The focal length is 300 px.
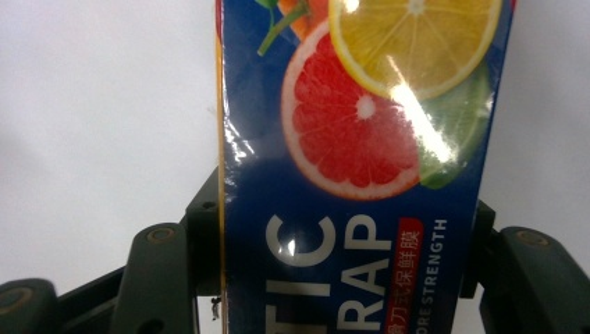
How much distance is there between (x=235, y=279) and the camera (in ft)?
0.20

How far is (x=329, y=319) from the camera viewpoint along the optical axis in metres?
0.06

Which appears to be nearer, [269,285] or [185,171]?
[269,285]

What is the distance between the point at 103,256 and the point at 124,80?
0.09 metres

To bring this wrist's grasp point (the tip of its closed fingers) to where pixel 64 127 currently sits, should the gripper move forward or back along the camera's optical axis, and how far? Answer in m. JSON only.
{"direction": "forward", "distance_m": 0.023}

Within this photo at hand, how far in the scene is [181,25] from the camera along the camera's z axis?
117mm

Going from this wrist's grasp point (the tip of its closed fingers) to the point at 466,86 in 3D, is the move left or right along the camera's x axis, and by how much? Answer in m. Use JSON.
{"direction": "right", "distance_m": 0.020}

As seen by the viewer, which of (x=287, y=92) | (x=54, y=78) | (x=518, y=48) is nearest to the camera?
(x=287, y=92)

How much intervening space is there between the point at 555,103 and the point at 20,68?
0.704 feet

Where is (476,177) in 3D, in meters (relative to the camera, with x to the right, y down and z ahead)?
(0.033, 0.002, 0.055)

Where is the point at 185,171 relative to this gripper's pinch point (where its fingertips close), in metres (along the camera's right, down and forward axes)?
(-0.056, -0.004, 0.020)

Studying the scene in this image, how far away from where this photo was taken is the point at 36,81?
0.13 metres

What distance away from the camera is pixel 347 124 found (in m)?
0.05

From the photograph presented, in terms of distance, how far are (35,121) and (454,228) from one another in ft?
0.56

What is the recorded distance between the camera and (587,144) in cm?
10.8

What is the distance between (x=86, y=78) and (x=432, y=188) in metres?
0.14

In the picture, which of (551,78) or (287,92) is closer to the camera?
(287,92)

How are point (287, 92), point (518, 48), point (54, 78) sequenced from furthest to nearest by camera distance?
1. point (54, 78)
2. point (518, 48)
3. point (287, 92)

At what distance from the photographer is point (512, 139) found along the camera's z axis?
0.363 feet

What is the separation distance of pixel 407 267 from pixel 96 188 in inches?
5.55

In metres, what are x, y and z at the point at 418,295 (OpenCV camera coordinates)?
(0.024, 0.026, 0.059)

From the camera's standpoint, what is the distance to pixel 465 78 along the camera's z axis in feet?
0.17

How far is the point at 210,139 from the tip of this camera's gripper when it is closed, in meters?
0.05

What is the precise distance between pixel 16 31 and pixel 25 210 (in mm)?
84

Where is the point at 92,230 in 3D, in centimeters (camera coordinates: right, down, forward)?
(-9.9, 3.1, 14.7)

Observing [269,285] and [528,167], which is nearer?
[269,285]

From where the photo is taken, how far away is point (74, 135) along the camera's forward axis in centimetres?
13.6
